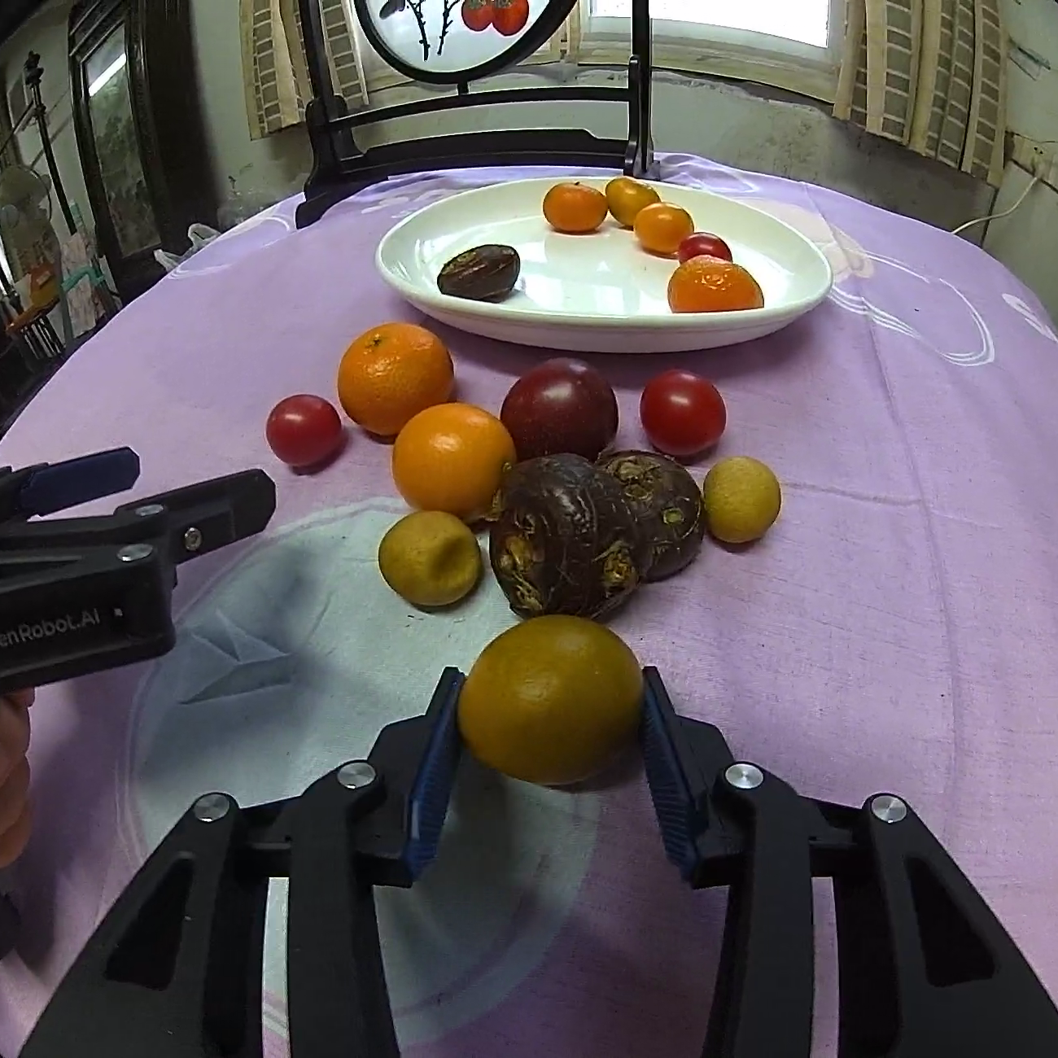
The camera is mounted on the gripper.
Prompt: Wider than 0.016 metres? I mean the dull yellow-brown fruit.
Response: Yes

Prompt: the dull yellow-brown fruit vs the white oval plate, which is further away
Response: The white oval plate

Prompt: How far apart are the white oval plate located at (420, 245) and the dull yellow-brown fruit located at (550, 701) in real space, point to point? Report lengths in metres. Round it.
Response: 0.29 metres

